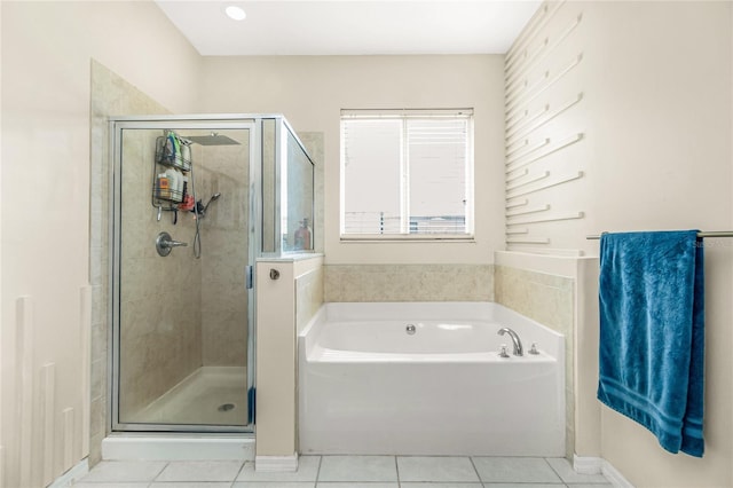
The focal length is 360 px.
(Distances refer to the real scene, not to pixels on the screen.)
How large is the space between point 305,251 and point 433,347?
1.18 metres

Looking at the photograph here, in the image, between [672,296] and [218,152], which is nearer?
[672,296]

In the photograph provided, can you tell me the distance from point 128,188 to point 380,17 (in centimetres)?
183

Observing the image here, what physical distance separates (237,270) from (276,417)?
734 millimetres

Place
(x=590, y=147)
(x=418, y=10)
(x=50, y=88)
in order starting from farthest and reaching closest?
(x=418, y=10) > (x=590, y=147) > (x=50, y=88)

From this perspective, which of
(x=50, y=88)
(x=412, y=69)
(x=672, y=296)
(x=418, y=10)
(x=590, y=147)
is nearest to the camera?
(x=672, y=296)

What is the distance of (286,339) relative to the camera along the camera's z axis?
175 centimetres

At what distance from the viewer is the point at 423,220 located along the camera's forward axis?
9.48 feet

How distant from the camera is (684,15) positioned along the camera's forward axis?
126 centimetres

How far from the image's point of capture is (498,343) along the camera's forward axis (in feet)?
8.15

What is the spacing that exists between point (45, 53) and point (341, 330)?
82.9 inches

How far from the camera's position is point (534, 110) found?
2.29 metres

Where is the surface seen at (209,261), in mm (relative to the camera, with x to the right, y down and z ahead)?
(-814, 92, 1873)

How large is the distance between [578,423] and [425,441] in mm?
727

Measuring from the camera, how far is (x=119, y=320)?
1.83 metres

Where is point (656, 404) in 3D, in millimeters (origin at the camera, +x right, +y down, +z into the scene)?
(1009, 559, 1260)

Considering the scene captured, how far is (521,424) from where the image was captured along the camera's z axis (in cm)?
179

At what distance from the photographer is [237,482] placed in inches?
63.9

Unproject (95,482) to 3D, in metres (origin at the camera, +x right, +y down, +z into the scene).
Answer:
(-1.20, 1.06, 1.61)

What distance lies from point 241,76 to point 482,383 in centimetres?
272

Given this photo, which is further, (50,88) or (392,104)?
(392,104)

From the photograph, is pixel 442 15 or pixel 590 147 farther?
pixel 442 15

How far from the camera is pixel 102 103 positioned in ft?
5.73
